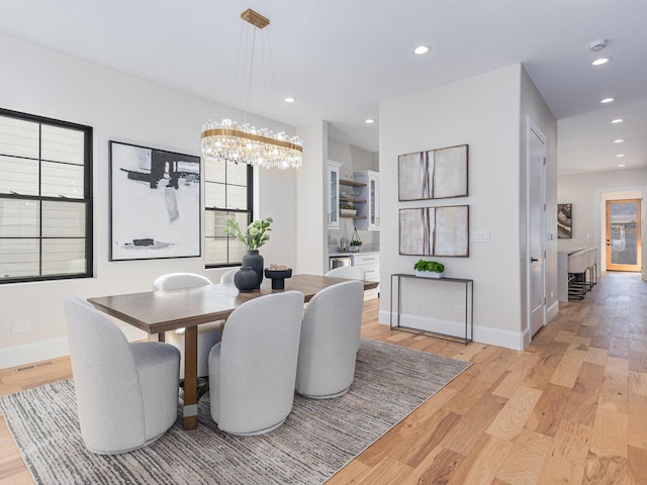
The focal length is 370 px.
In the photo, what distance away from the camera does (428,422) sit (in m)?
2.23

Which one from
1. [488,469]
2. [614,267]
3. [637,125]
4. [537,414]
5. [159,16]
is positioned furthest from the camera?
[614,267]

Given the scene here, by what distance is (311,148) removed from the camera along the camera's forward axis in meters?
5.40

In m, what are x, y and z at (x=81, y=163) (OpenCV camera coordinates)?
(-2.39, -0.78, 3.61)

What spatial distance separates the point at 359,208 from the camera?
688 cm

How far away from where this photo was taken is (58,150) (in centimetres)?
347

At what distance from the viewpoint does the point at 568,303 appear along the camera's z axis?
596 cm

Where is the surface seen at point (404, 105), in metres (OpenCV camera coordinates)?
(0.97, -1.63, 4.36)

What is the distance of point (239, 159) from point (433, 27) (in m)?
1.89

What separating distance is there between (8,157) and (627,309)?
779 cm

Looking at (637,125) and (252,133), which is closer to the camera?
(252,133)

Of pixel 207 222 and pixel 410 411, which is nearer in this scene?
pixel 410 411

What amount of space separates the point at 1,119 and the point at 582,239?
470 inches

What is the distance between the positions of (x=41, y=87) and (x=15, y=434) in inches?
111

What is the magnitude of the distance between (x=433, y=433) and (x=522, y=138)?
297cm

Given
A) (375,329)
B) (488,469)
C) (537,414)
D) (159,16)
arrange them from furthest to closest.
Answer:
(375,329) → (159,16) → (537,414) → (488,469)

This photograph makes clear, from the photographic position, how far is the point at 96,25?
115 inches

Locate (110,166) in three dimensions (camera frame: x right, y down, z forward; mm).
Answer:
(-2122, -761, 3650)

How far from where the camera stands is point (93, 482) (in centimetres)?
167

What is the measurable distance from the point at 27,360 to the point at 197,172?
245 cm

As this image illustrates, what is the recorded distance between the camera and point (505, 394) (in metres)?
2.62

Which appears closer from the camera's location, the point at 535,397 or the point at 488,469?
the point at 488,469

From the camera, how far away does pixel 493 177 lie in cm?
372
